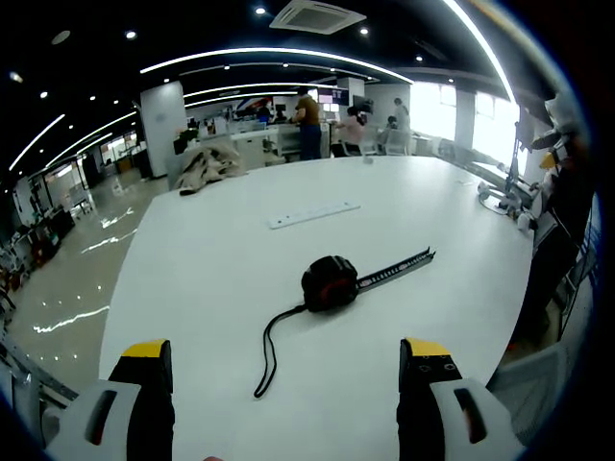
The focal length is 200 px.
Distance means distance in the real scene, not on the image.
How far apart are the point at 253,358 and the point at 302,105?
318.2cm

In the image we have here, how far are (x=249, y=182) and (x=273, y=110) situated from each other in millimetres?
6334

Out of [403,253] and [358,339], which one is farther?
[403,253]

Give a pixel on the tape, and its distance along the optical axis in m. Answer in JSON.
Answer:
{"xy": [329, 280], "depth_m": 0.280}

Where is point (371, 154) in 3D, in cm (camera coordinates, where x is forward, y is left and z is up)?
(281.4, -125.1, 142.5)

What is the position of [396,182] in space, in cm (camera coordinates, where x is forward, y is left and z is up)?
(81.4, -47.7, 28.1)

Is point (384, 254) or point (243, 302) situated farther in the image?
point (384, 254)

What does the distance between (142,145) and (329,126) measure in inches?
193.06

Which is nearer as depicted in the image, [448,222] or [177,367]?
[177,367]

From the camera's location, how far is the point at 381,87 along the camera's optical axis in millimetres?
4784

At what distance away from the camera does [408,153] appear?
355.1 cm

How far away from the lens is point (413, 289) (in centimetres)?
33.6

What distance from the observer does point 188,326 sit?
30.1 cm

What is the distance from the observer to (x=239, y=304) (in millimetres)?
339

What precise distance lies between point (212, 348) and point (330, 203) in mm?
529

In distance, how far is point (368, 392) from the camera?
203 millimetres

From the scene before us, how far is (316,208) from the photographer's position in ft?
1.994

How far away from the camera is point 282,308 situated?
330mm
